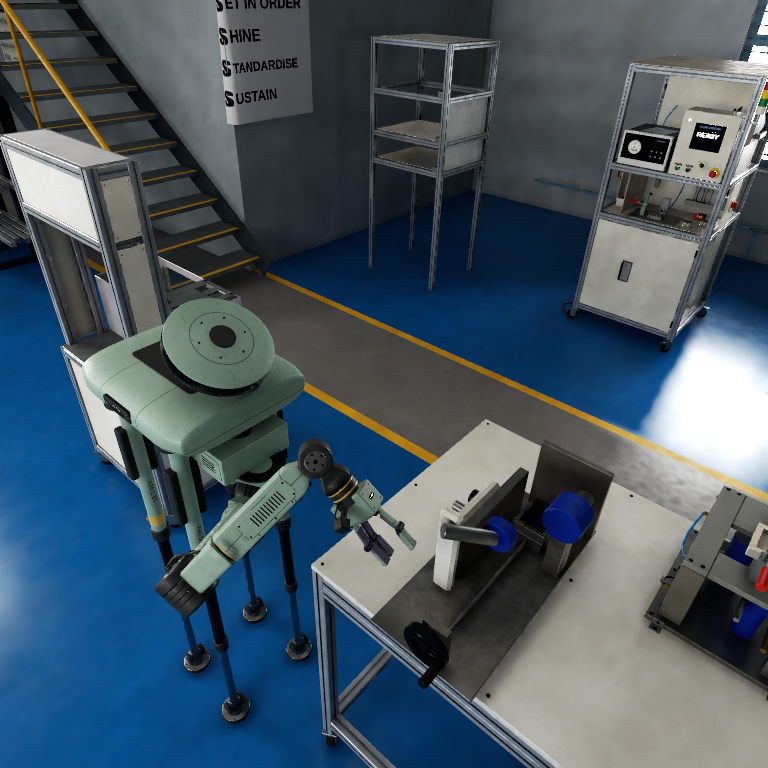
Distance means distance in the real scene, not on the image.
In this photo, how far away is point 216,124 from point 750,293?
15.366ft

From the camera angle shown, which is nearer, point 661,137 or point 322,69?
point 661,137

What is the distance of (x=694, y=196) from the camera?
396.5 centimetres

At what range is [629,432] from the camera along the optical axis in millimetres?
3371

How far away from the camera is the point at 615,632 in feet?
4.230

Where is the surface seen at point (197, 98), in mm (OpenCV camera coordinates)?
(-1482, -2269, 4588)

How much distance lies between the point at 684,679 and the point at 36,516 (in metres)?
2.743

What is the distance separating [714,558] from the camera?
121.6 centimetres

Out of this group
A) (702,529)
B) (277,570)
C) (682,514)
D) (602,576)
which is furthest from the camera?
(682,514)

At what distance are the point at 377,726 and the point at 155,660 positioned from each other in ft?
2.850

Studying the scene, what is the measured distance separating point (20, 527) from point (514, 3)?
21.331 ft

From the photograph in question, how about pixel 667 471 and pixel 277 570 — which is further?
pixel 667 471

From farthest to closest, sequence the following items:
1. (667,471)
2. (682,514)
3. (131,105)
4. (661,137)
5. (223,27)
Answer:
(131,105), (223,27), (661,137), (667,471), (682,514)

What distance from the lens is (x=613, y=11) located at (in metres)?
5.489

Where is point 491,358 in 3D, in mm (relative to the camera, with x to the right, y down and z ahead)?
(746, -177, 4006)

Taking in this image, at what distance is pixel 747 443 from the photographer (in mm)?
3317

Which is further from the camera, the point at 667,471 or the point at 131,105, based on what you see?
the point at 131,105

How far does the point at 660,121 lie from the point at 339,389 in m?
2.860

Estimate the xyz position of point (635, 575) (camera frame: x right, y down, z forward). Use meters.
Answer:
(0.617, 0.470, 1.417)

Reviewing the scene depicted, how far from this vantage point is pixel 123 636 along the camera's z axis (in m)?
2.252

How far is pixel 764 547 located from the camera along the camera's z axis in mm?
1229

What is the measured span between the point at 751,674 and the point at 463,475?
79.7cm

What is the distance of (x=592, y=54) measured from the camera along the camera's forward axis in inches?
226.83
